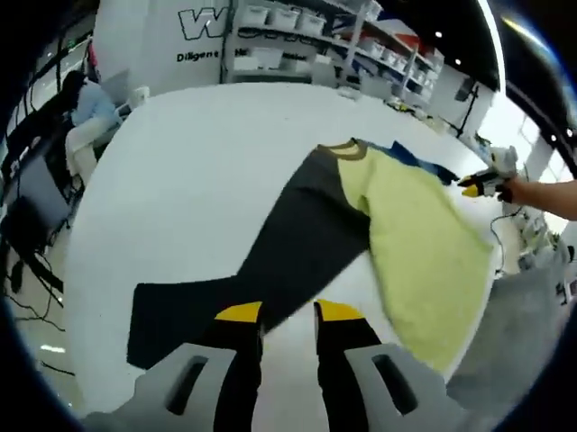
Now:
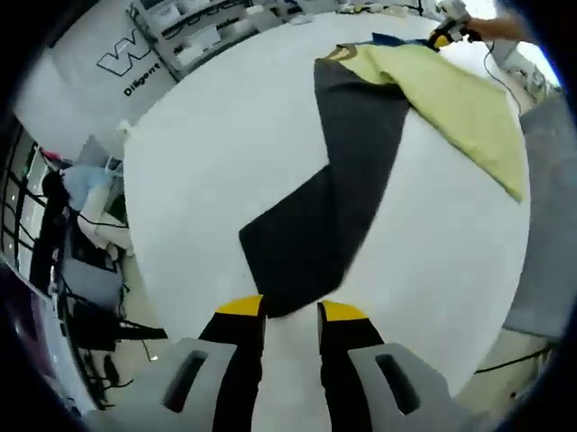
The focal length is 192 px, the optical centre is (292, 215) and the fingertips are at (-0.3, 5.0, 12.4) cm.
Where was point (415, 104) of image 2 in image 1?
[373, 249]
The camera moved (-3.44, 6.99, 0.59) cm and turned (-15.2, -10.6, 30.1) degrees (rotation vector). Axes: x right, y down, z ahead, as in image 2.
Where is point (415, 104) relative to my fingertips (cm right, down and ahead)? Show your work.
Match in image 1: (373, 249)
Lens distortion: too large to triangulate
Depth by eye: about 18.1 cm
Right of the camera: about 16.1 cm
Down from the camera: about -14.5 cm
From the fingertips = (right, down, depth) - fingertips = (16.1, -14.5, 18.1) - (-0.3, 5.0, 12.4) = (16.4, -19.5, 5.7) cm
Between the fingers? no
